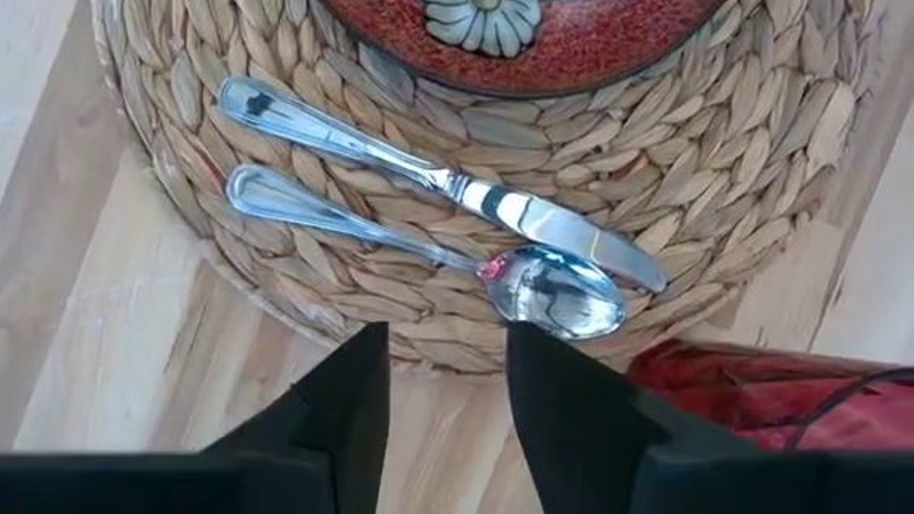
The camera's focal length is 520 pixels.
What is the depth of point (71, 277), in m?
0.239
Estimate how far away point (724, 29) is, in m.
0.239
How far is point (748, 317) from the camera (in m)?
0.254
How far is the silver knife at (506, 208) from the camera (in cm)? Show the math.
Physical size: about 21.6 cm
Endpoints: (222, 90), (666, 275)
Size in pixels = sqrt((666 - 222)^2 + (275 - 90)^2) = 481 px
Distance = focal length * physical size / size in pixels = 520 * 21.6 / 481 = 23.4 cm
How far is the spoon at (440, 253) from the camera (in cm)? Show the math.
Physical size: about 17.8 cm
Endpoints: (228, 180), (623, 316)
Size in pixels = sqrt((623 - 228)^2 + (316 - 180)^2) = 418 px
Distance = focal length * physical size / size in pixels = 520 * 17.8 / 418 = 22.1 cm
